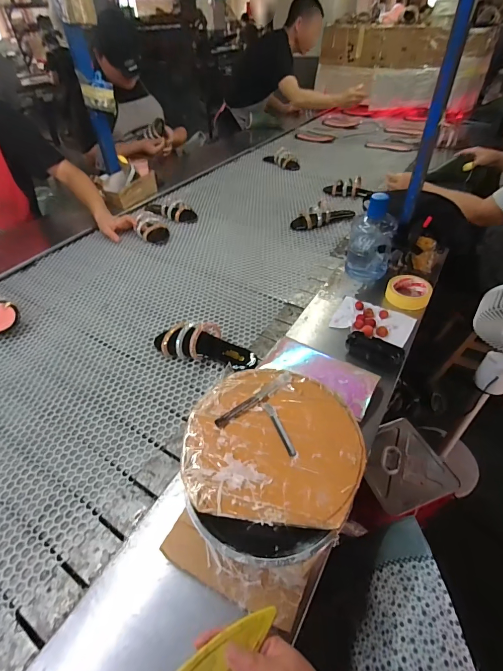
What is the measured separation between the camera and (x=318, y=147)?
5.520 feet

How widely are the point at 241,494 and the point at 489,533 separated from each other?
1548 mm

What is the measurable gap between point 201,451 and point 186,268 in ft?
2.072

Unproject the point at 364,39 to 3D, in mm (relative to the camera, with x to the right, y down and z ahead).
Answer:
(648, -1698, 1932)

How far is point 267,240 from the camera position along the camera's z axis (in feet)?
3.571

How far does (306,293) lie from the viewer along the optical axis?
0.871 metres

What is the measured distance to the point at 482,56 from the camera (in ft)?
5.711

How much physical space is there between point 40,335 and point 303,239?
784 millimetres

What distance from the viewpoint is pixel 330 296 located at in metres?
0.826

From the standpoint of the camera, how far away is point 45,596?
436 millimetres

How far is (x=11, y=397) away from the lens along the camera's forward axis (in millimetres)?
673

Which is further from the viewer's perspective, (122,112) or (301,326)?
(122,112)

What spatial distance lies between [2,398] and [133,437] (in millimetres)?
302

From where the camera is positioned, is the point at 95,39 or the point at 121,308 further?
the point at 95,39

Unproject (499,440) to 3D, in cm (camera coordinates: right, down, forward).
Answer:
(102.8, 43.4, 139.4)

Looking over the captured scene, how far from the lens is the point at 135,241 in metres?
1.081

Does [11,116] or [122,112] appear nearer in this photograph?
[11,116]

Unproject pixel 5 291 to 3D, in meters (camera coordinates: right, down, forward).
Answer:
(-0.674, -0.121, 0.924)

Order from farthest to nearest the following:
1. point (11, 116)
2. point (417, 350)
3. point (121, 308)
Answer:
point (417, 350), point (11, 116), point (121, 308)

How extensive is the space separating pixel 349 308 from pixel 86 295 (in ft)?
2.227

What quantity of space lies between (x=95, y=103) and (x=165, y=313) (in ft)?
2.626

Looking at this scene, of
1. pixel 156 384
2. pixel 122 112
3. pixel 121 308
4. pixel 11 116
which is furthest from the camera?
pixel 122 112

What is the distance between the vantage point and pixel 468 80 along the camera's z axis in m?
1.844
